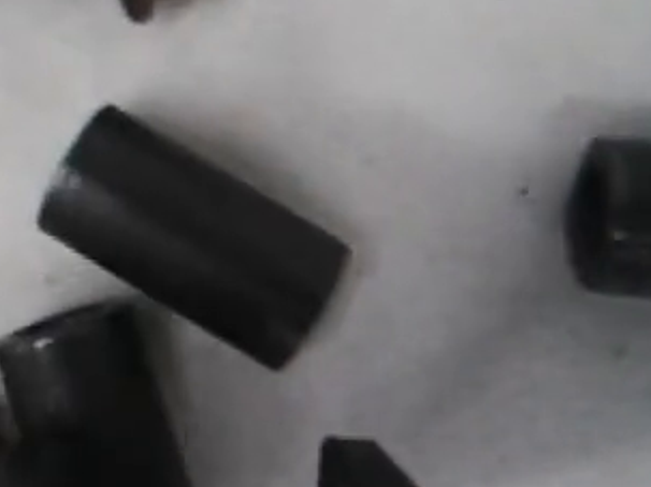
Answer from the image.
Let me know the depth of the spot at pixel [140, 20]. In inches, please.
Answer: Somewhere near 4.9 inches.
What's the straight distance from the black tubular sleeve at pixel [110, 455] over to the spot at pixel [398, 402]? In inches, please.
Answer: Best guess: 1.6 inches.
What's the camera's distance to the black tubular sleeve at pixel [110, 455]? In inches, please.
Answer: Roughly 4.7 inches.
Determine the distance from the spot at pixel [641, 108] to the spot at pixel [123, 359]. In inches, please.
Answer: Estimated: 2.8 inches.
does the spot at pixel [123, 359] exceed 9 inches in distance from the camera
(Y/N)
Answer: N
